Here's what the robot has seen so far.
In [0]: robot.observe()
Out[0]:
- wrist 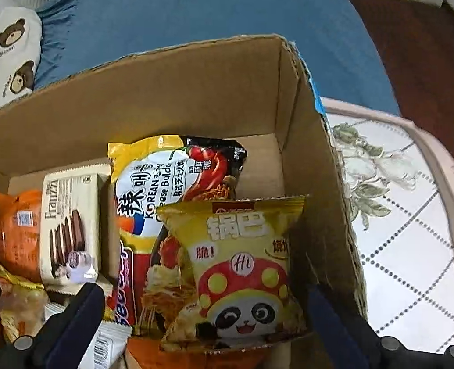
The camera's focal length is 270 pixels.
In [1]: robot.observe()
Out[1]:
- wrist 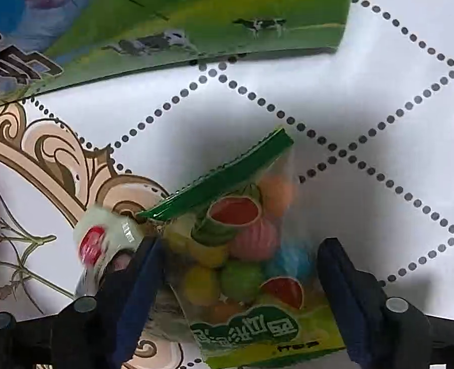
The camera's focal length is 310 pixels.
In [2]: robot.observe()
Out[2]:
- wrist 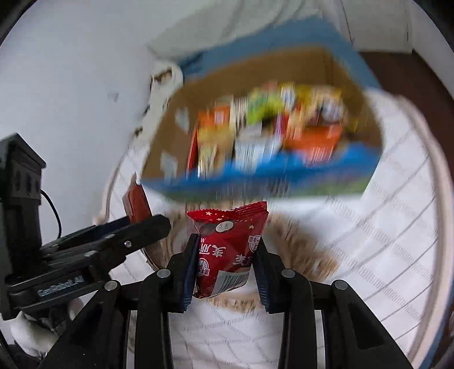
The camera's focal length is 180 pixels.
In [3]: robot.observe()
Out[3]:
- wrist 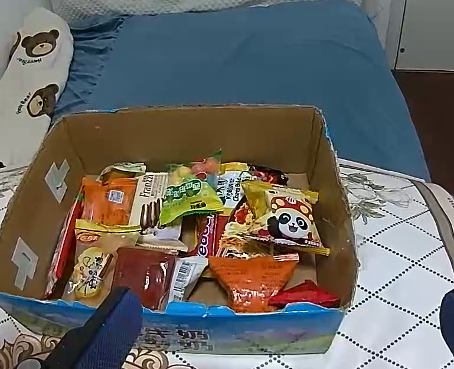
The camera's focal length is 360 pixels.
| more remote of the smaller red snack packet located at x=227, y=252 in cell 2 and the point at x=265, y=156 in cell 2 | the point at x=265, y=156 in cell 2 |
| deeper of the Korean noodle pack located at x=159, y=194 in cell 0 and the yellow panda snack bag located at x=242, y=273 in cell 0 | the Korean noodle pack |
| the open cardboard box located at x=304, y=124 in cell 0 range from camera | 15.1 centimeters |
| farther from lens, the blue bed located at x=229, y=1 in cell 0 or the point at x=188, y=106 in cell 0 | the blue bed located at x=229, y=1 in cell 0 |
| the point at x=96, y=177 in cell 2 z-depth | 95.6 centimeters |
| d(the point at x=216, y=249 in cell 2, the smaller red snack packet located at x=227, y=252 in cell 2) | 0.6 centimeters |
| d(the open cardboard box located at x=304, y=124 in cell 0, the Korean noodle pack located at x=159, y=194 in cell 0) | 11.4 centimeters |
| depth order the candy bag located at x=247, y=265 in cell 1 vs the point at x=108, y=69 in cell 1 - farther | the point at x=108, y=69 in cell 1 |
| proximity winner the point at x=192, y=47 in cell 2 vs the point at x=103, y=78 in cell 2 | the point at x=103, y=78 in cell 2 |
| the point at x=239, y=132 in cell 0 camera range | 23.3 centimeters |
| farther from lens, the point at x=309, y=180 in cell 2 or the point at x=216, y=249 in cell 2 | the point at x=309, y=180 in cell 2 |
